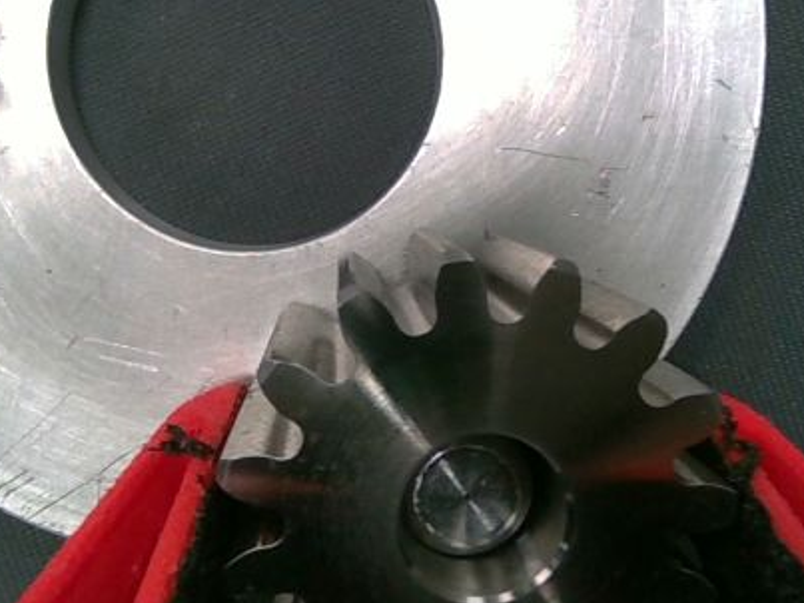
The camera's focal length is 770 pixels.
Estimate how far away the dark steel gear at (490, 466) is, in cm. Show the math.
Real size ≈ 4.6 cm
Endpoints: (220, 466), (699, 466)
Apparent size = 699 - 220 = 479 px
Distance from the camera = focal length * real size / apparent size = 770 * 4.6 / 479 = 7.4 cm
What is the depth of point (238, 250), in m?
0.103
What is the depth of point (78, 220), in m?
0.100
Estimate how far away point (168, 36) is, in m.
0.105
